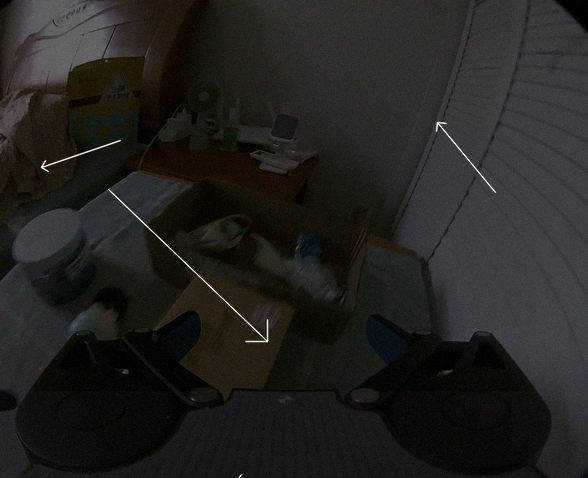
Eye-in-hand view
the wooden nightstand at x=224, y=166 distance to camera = 68.4 cm
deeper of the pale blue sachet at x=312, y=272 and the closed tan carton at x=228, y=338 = the pale blue sachet
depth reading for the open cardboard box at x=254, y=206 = 35.3 cm
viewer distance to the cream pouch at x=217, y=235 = 29.0 cm
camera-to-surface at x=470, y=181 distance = 34.0 cm
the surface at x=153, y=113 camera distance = 73.1 cm
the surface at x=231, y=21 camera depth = 67.4 cm
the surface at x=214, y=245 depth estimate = 28.7 cm
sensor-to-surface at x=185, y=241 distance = 29.4 cm
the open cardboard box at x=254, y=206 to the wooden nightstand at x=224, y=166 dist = 38.8 cm
